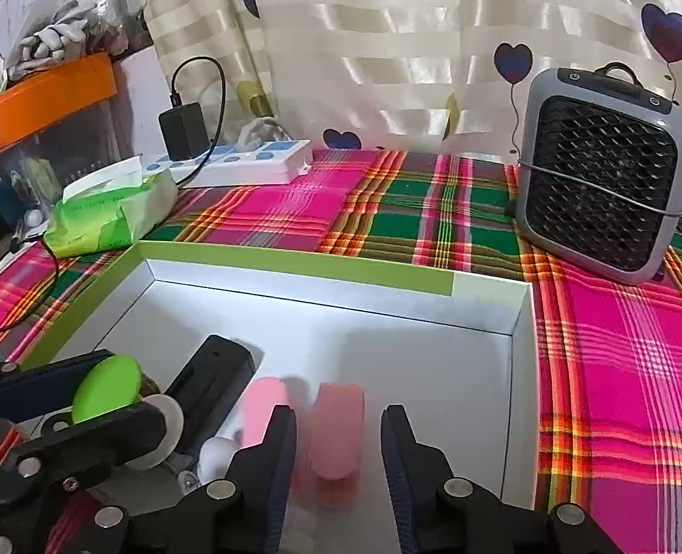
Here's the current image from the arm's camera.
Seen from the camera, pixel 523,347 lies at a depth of 14.8 centimeters.
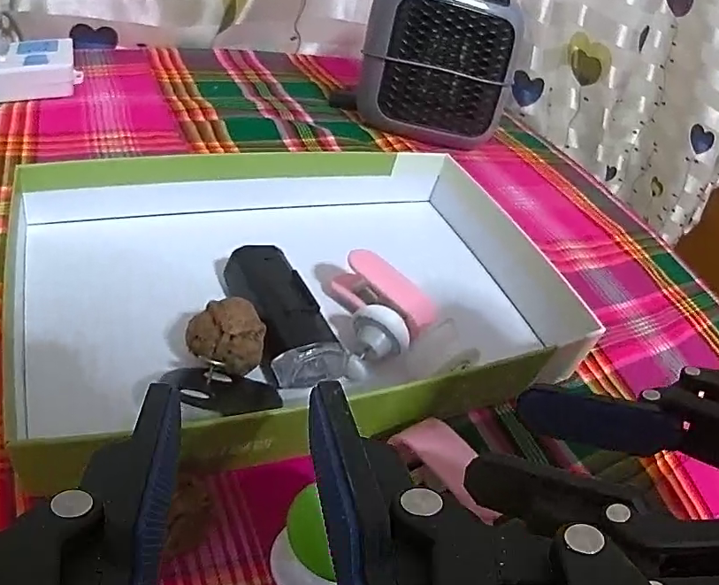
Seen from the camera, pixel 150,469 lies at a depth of 8.5 centimeters.
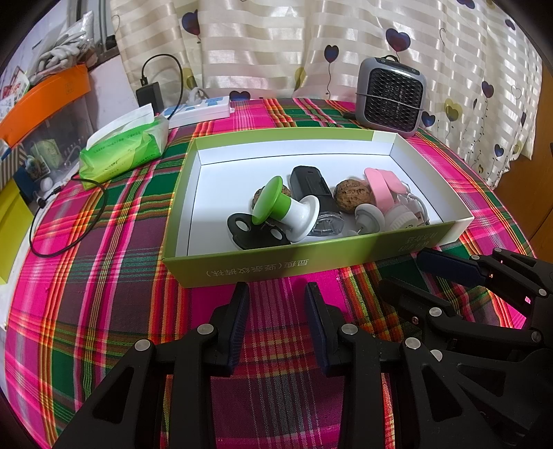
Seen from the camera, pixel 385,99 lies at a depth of 25.9 centimeters.
